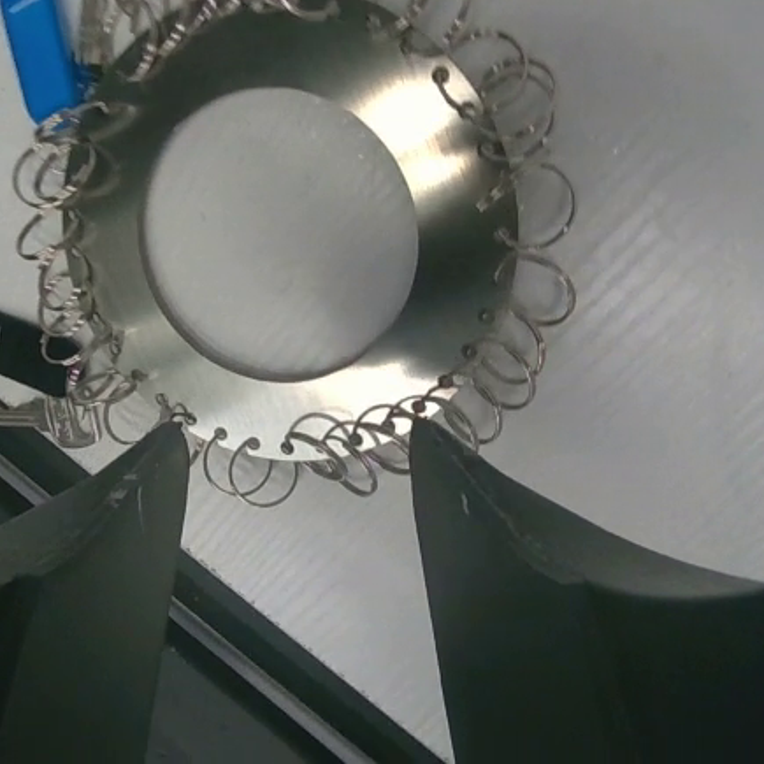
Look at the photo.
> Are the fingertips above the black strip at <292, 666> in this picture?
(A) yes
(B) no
A
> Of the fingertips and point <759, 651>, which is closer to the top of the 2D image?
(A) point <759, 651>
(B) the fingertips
B
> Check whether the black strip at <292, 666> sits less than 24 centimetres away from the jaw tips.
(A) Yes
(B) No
A
